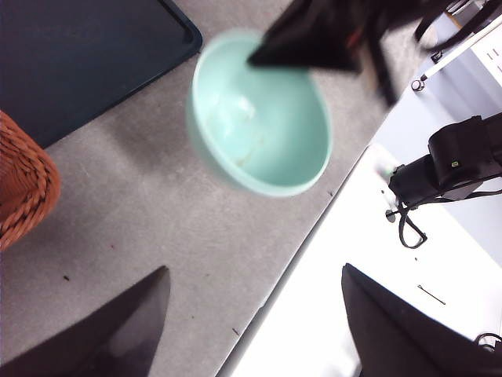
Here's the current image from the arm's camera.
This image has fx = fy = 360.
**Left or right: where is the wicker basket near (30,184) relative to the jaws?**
The wicker basket near (30,184)? left.

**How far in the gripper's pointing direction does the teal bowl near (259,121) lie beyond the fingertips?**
23.9 cm.

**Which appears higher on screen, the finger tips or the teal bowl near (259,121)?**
In the camera image, the teal bowl near (259,121) appears higher than the finger tips.

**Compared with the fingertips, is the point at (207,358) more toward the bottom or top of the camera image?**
The point at (207,358) is nearer the bottom of the camera image than the fingertips.

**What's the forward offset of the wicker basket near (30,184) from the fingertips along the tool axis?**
13.6 cm forward.

